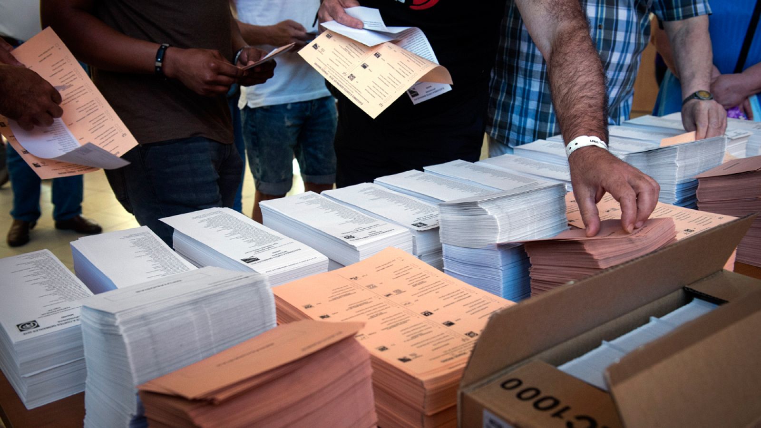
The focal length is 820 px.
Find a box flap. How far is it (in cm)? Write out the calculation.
Pixel: (597, 299)
Opposite edges: (465, 370), (753, 219)
Size in the image = √((753 - 465)² + (370 - 219)²) = 325 px
True size ≈ 38.9 cm
Distance from the camera = focal length × true size / size in the image = 820 × 38.9 / 325 = 98.1 cm
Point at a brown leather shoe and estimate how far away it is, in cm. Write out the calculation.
Pixel: (80, 225)
Opposite edges: (55, 222), (102, 229)
Size in the image = √((102 - 55)² + (229 - 222)²) = 48 px
True size ≈ 19.8 cm
Distance from the camera = focal length × true size / size in the image = 820 × 19.8 / 48 = 338.2 cm
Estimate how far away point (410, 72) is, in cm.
152.6
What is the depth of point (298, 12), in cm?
256.2
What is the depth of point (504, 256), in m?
1.29
